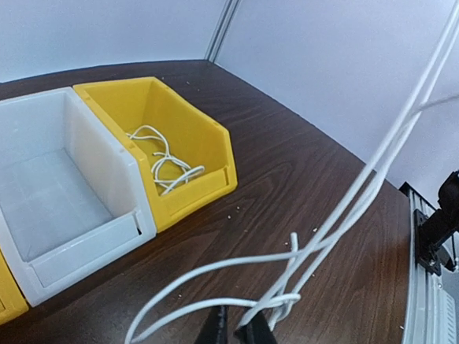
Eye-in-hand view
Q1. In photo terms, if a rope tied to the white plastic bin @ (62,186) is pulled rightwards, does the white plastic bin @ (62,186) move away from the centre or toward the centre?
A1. toward the centre

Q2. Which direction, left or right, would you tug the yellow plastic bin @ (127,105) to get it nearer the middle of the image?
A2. right

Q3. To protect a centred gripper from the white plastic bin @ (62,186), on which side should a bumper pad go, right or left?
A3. left

